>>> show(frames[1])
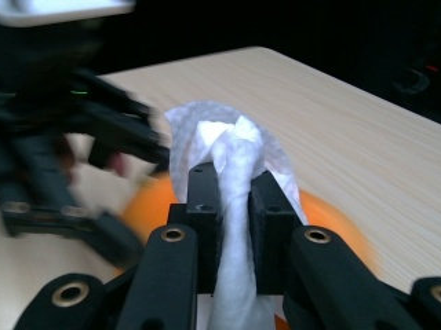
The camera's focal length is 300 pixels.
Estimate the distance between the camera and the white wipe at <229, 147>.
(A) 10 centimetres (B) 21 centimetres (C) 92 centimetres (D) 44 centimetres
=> A
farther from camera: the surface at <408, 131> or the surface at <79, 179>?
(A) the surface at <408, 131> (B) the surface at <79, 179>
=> A
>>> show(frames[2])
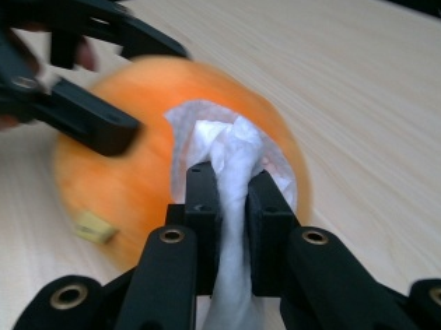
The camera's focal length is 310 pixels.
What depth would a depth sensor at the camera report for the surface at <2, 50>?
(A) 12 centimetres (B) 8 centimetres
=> A
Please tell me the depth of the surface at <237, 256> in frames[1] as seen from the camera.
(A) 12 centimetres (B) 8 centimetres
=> B
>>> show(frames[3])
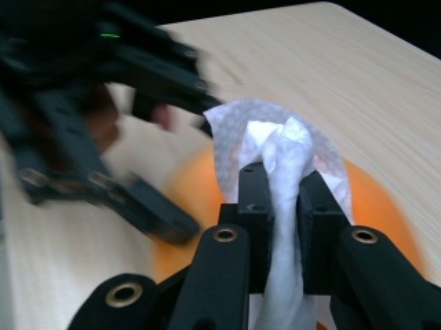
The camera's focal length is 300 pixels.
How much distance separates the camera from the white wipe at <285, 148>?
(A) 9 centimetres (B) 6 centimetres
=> A
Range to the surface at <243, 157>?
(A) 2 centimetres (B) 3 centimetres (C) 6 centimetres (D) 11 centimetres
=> D
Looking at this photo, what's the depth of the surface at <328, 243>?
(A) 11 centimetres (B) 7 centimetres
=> B
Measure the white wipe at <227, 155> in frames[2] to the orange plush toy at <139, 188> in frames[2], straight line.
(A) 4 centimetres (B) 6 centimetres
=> A
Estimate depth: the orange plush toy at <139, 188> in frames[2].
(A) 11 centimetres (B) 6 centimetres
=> A
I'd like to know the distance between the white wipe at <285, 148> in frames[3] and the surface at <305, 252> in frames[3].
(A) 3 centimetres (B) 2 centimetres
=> A
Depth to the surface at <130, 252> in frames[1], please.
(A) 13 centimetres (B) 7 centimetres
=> A
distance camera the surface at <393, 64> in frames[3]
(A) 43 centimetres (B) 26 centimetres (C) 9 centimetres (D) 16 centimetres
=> A
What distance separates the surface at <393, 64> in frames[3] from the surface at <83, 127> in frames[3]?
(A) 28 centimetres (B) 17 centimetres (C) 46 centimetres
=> C
